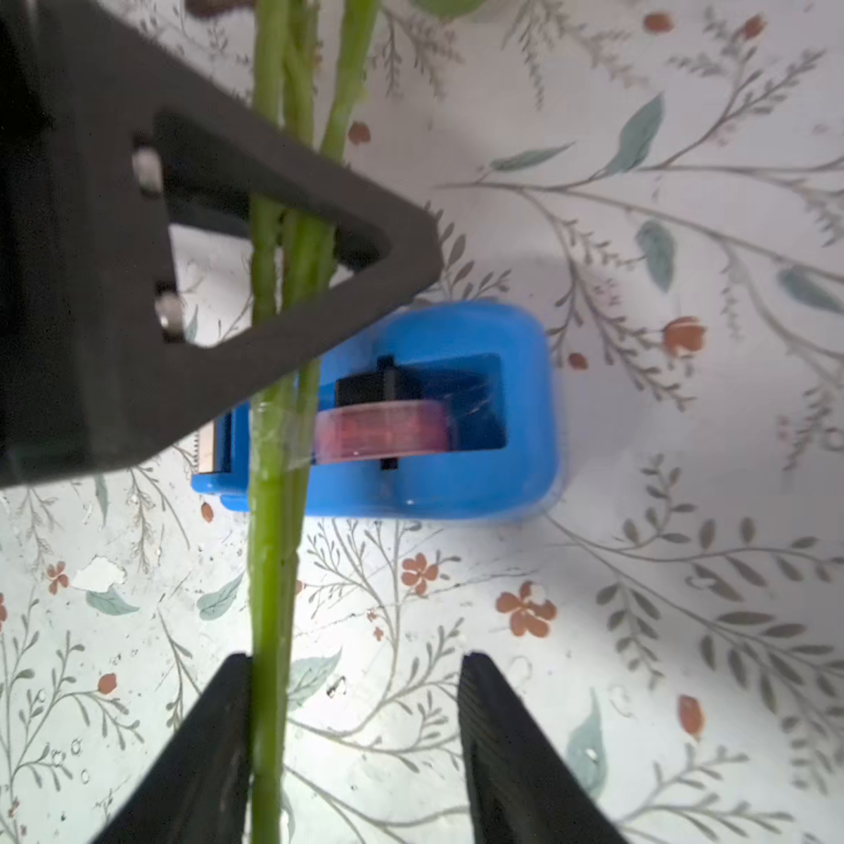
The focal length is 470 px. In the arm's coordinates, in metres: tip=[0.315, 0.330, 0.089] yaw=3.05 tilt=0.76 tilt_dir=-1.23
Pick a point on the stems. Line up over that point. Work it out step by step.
Stems: at (281, 432)
Going straight down, the gripper lands at: (440, 618)
Error right in the image ~ -0.012 m
Error up in the image ~ 0.046 m
Image right, in the arm's axes = (cos(yaw), sin(yaw)) = (cos(3.05), sin(3.05)) = (-0.996, 0.091)
Image up, in the arm's axes = (-sin(yaw), cos(yaw)) = (-0.091, -0.996)
Move = error right * image right + error up * image up = -0.012 * (-0.996, 0.091) + 0.046 * (-0.091, -0.996) = (0.008, -0.047) m
New position = tip + move = (0.315, 0.330) + (0.008, -0.047) = (0.323, 0.283) m
Length of the move = sqrt(0.008**2 + (-0.047)**2) = 0.048 m
Lined up before moving (within 0.02 m)? 0.048 >= 0.02, so no
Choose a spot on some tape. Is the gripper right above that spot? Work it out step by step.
Tape: at (379, 432)
Going straight down, the gripper lands at: (440, 618)
Error right in the image ~ -0.001 m
Error up in the image ~ 0.050 m
Image right, in the arm's axes = (cos(yaw), sin(yaw)) = (cos(3.05), sin(3.05)) = (-0.996, 0.091)
Image up, in the arm's axes = (-sin(yaw), cos(yaw)) = (-0.091, -0.996)
Move = error right * image right + error up * image up = -0.001 * (-0.996, 0.091) + 0.050 * (-0.091, -0.996) = (-0.004, -0.050) m
New position = tip + move = (0.315, 0.330) + (-0.004, -0.050) = (0.311, 0.280) m
Length of the move = sqrt((-0.004)**2 + (-0.050)**2) = 0.050 m
Lined up (within 0.02 m)? 0.050 >= 0.02, so no
